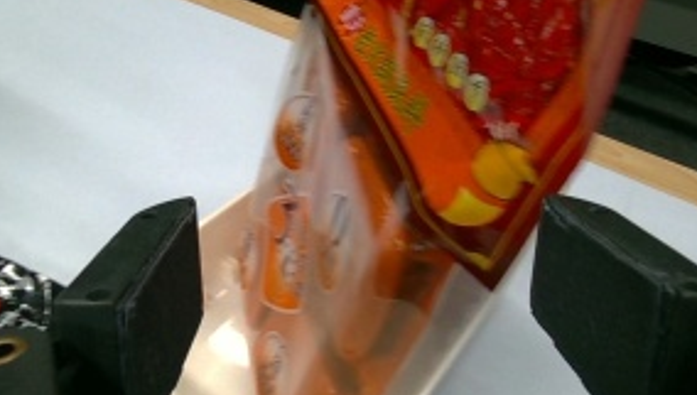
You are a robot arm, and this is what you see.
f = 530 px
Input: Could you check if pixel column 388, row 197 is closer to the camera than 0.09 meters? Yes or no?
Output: no
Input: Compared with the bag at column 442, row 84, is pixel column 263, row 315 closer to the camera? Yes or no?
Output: no
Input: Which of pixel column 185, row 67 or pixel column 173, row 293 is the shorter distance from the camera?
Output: pixel column 173, row 293
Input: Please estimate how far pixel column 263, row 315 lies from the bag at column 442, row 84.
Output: 0.142 meters
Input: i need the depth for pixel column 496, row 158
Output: 0.115 meters
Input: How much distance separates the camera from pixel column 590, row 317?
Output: 0.084 meters
